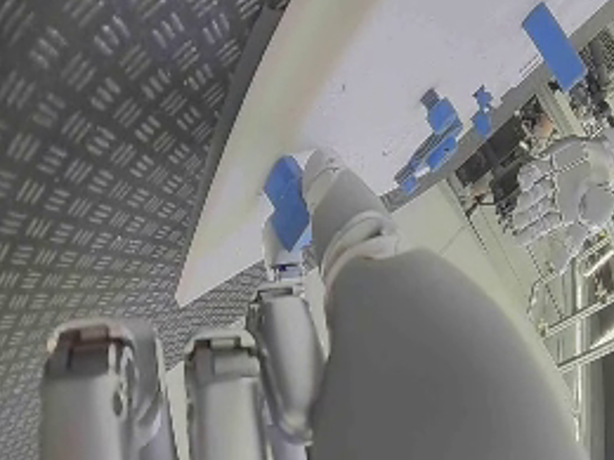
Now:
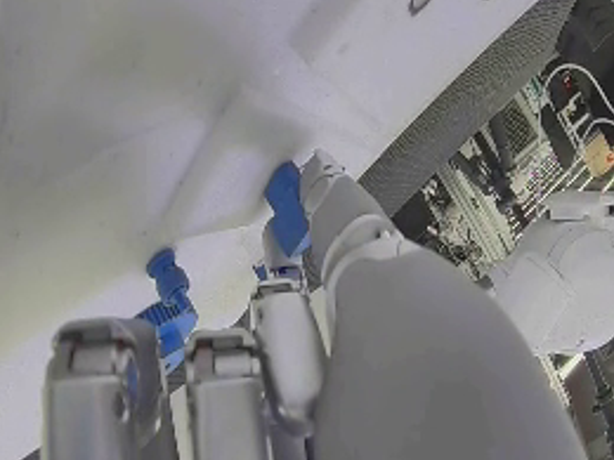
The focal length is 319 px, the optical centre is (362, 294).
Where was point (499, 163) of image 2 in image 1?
[596, 79]
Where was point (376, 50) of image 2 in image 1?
[572, 7]
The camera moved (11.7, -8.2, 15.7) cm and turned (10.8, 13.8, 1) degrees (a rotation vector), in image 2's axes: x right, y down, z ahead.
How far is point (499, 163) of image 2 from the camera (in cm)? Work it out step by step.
Same point in image 1: (596, 79)
Lens distortion: too large to triangulate
Estimated depth ≈ 68.7 cm
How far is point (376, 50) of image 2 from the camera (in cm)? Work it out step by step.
Same point in image 1: (572, 7)
Lens distortion: too large to triangulate
Estimated depth ≈ 11.0 cm
